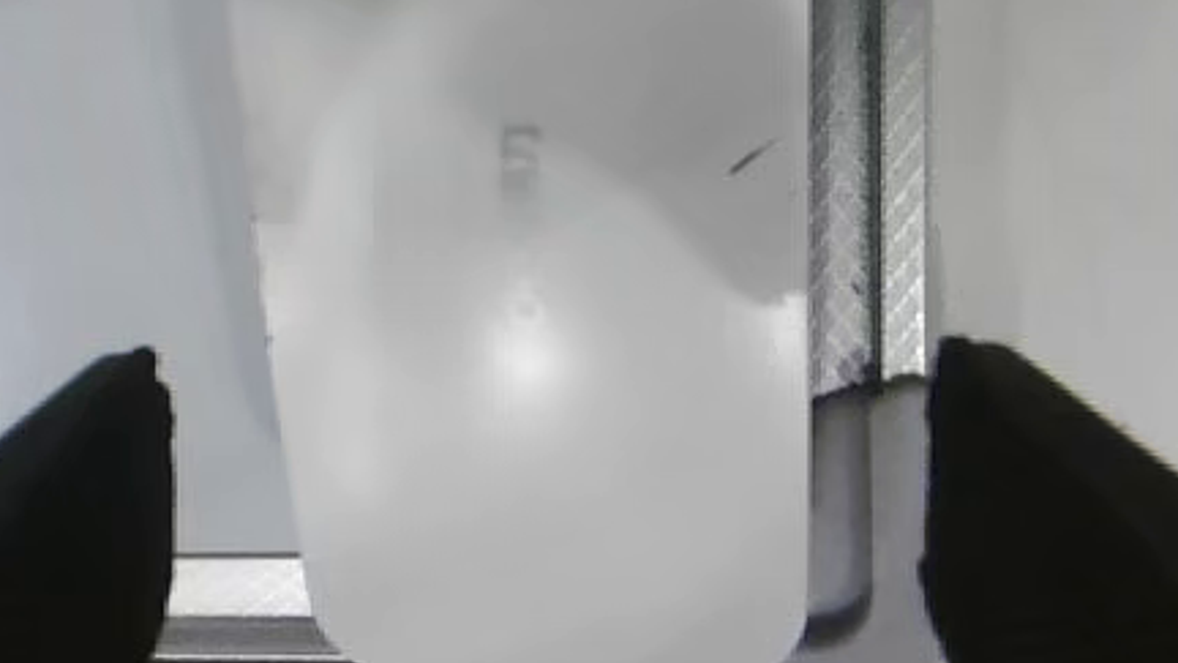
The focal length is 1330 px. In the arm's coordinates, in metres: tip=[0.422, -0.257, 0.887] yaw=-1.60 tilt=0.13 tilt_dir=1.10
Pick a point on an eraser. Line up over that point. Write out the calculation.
Eraser: at (527, 121)
Where the gripper would land: (569, 279)
Error right in the picture ≈ -0.005 m
Error up in the picture ≈ 0.018 m
Picture right, in the arm's axes = (cos(yaw), sin(yaw)) = (cos(-1.60), sin(-1.60)) = (-0.029, -1.000)
Picture up, in the arm's axes = (-sin(yaw), cos(yaw)) = (1.000, -0.029)
Move = error right × picture right + error up × picture up = -0.005 × (-0.029, -1.000) + 0.018 × (1.000, -0.029) = (0.018, 0.004) m
Target = tip + move = (0.422, -0.257) + (0.018, 0.004) = (0.440, -0.253) m
Distance to move = √(0.018² + 0.004²) = 0.018 m
Lined up to begin with (within 0.02 m)? 0.018 < 0.02, so yes
